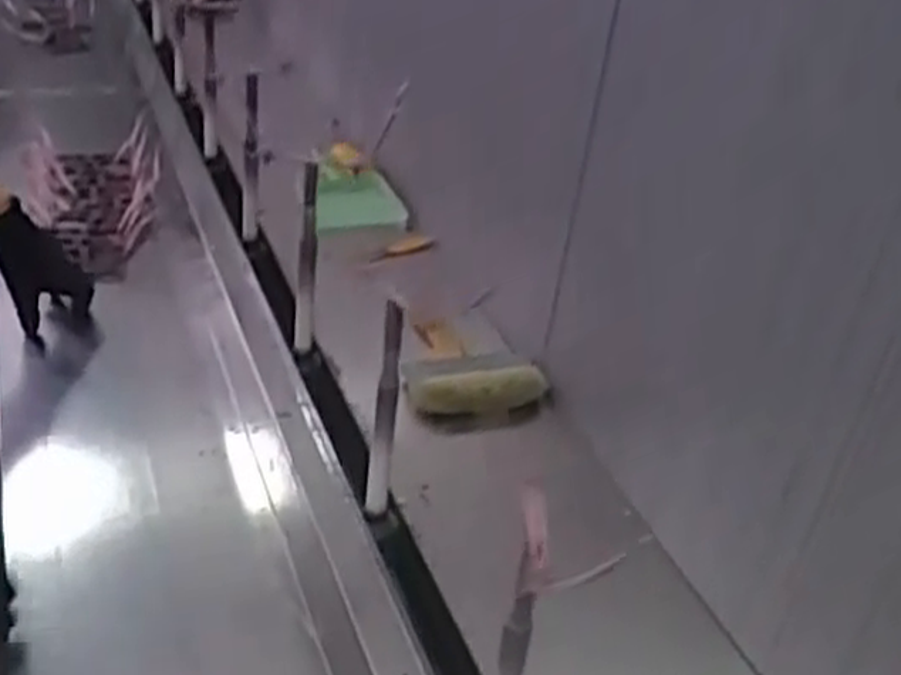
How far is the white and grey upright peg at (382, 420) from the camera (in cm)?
85.0
